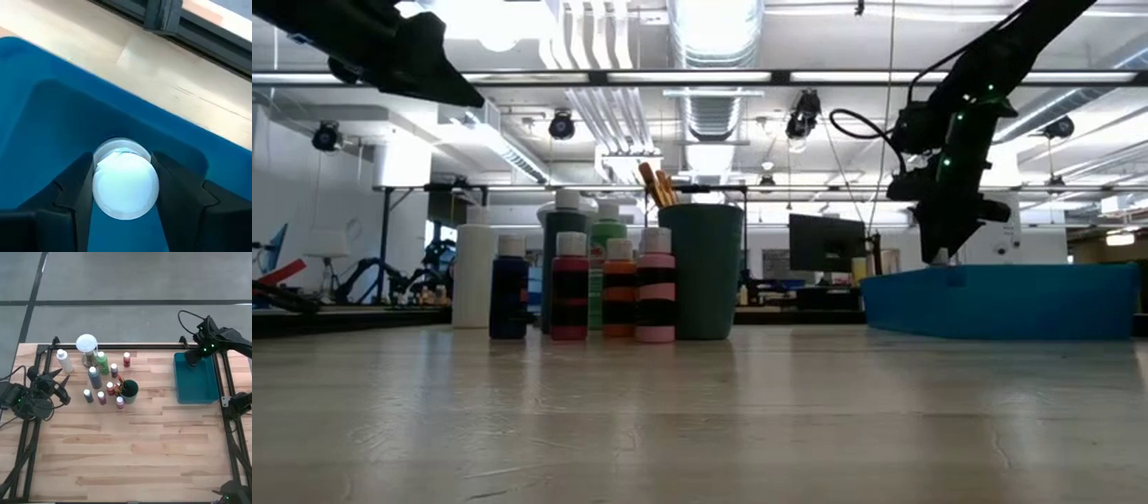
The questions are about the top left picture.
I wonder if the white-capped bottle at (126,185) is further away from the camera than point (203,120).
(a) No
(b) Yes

(a) No

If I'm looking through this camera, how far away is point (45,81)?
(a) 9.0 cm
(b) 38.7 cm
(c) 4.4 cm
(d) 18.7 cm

(d) 18.7 cm

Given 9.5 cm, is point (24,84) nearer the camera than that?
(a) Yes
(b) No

(b) No

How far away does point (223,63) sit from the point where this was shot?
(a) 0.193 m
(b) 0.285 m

(a) 0.193 m

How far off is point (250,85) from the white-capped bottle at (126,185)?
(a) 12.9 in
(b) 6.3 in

(b) 6.3 in

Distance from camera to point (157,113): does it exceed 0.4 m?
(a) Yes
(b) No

(b) No

